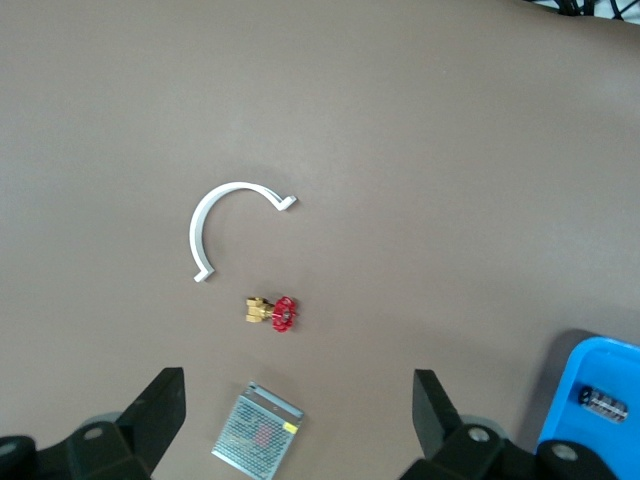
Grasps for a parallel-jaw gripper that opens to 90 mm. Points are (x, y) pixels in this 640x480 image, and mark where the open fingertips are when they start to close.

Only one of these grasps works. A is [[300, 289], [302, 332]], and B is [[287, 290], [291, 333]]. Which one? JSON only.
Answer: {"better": "B", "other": "misses"}

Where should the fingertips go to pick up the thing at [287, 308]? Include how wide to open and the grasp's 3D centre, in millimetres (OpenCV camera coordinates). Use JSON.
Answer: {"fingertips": [[283, 286], [286, 337]], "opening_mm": 77, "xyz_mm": [-57, 101, 581]}

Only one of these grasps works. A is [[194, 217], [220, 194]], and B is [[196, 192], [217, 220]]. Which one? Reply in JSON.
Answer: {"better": "B", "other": "finger_hits_object"}

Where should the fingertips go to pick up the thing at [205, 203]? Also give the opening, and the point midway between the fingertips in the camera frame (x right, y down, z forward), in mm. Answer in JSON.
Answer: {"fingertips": [[207, 189], [220, 205]], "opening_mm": 32, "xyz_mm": [-170, -73, 602]}

